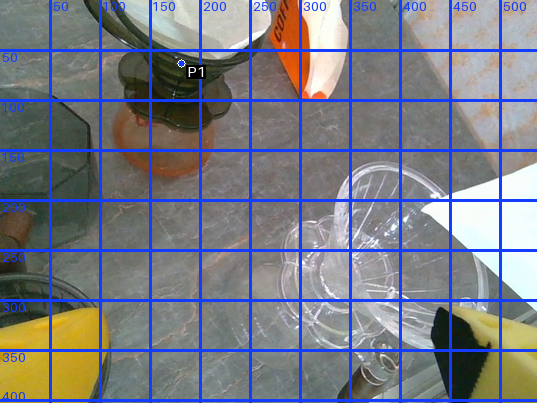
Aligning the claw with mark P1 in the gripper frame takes 6 centimetres left and 6 centimetres up.
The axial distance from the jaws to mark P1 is 16 centimetres.
